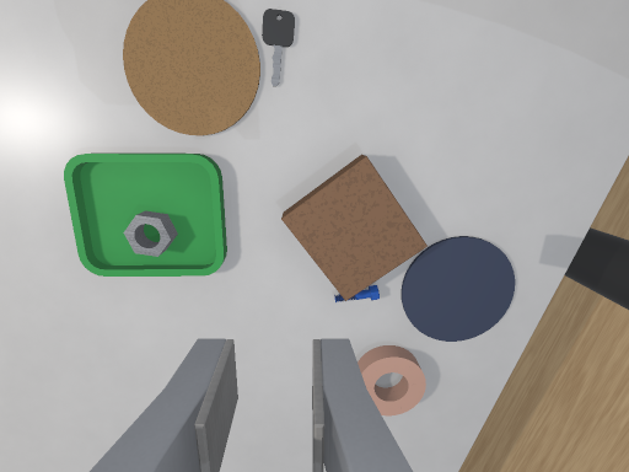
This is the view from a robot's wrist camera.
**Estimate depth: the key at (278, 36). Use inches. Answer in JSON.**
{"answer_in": 10.2}

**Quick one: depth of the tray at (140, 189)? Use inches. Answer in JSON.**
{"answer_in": 11.3}

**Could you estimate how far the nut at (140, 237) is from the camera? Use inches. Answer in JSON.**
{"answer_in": 11.4}

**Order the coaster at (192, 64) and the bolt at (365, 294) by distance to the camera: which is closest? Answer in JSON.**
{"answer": "coaster"}

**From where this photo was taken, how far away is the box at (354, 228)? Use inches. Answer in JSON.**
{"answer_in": 10.8}

